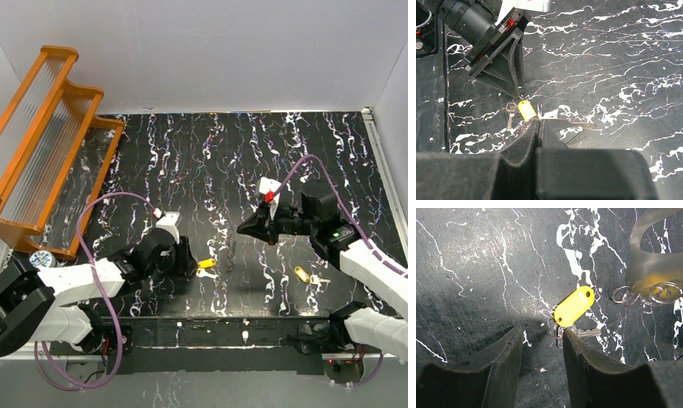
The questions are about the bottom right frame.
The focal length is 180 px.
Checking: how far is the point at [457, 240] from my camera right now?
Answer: about 4.9 inches
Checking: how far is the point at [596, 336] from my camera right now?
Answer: about 7.5 inches
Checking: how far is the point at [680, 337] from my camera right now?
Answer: about 10.5 inches
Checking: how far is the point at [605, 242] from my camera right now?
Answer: about 7.3 inches
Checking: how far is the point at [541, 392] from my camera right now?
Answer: about 6.6 inches
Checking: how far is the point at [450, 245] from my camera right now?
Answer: about 4.8 inches
